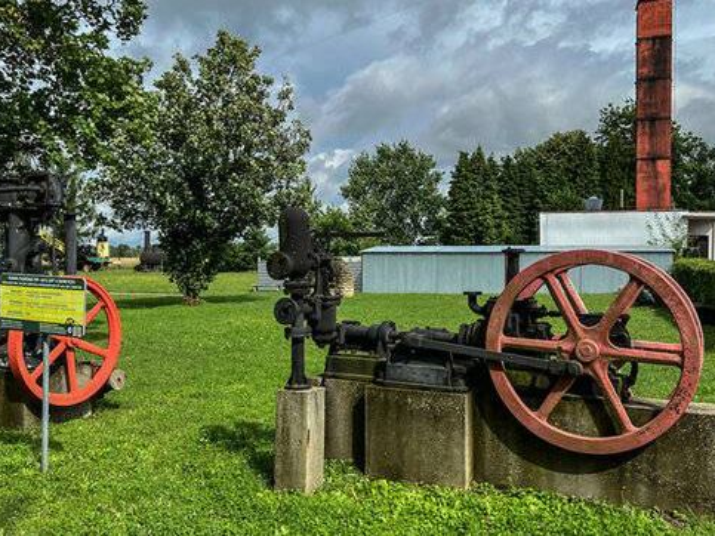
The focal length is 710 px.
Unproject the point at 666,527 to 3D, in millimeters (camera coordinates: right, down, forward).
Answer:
(2087, 1753, 4849)

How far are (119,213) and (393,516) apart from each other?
2157 centimetres

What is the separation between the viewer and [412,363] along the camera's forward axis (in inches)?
228

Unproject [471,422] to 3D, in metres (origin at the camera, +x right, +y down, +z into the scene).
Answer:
(0.89, 1.21, 5.61)

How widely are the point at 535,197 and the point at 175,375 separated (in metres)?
60.0

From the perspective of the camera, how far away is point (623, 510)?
511 centimetres

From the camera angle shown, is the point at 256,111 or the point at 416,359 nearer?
the point at 416,359

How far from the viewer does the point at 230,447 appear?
7.02 metres

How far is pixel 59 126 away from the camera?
1315 cm

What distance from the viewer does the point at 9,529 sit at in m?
5.01

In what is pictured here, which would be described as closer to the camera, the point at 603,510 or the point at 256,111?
the point at 603,510

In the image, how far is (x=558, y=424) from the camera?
533 cm

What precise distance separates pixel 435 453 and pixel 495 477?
1.61ft

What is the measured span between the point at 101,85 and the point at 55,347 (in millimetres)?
7310

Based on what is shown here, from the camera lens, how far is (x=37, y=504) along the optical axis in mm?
5541

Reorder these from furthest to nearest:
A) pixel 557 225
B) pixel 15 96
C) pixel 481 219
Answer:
pixel 481 219 > pixel 557 225 > pixel 15 96

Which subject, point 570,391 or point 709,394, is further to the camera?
point 709,394

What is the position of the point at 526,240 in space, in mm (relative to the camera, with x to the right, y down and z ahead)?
(15658, -2539, 66530)

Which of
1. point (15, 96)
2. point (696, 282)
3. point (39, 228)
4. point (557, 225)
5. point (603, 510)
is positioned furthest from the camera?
point (557, 225)

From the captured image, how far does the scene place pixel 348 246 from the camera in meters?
44.1

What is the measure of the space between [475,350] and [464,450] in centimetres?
79

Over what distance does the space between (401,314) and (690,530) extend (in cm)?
1684

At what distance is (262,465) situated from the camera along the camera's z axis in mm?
6395
